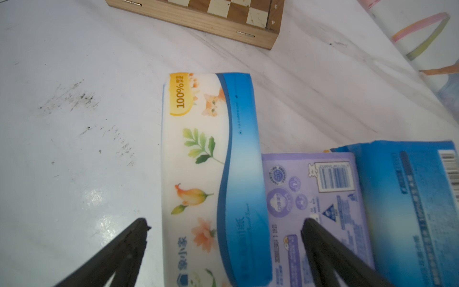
**Question:** From the fingertips, how would one move along the gripper's axes to arrive at the white pack seen at 199,161 in centimeters? Count right and down and forward as positive.
**Answer:** -1.7, -2.9, +2.2

**Question:** Measure the sideways offset of the blue pack seen at 402,199 from the jaws. Measure in centimeters. Use signs: + is right.
**Answer:** +14.7

**Question:** Robot self-check: advance 2 centimeters in gripper direction; still short of the blue pack seen at 402,199?
**Answer:** yep

**Question:** Along the approach axis only, how far from the fingertips to the lavender pack seen at 310,199 in centimeters?
**Answer:** 3.7

